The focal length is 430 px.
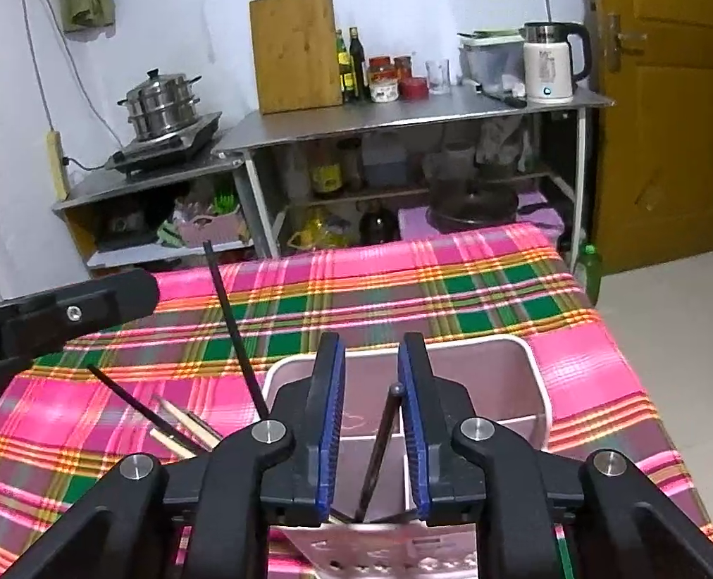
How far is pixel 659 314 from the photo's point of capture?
4.243 ft

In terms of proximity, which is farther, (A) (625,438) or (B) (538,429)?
(A) (625,438)

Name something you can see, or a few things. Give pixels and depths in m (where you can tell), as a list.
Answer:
- chopstick (377, 457)
- kitchen shelves (411, 117): 1.132 m
- holder (499, 364): 0.244 m

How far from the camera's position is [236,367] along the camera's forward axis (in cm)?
45.5

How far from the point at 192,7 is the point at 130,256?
0.963 m

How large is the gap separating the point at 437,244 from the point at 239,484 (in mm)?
565

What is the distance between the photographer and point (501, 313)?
0.460 m

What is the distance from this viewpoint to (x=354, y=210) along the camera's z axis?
1680mm

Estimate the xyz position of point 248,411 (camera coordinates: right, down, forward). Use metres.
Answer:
(-0.104, 0.120, 0.402)

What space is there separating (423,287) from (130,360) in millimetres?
380

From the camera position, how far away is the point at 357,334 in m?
0.473

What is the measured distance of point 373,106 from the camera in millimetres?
1327

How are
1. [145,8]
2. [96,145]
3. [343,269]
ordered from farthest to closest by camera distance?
1. [96,145]
2. [145,8]
3. [343,269]

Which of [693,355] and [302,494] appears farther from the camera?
[693,355]

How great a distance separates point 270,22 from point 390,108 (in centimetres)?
57.5

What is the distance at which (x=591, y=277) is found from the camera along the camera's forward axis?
52.22 inches

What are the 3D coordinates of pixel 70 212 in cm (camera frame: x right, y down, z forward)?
(-102.3, -24.4, 128.4)

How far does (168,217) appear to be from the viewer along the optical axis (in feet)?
4.665
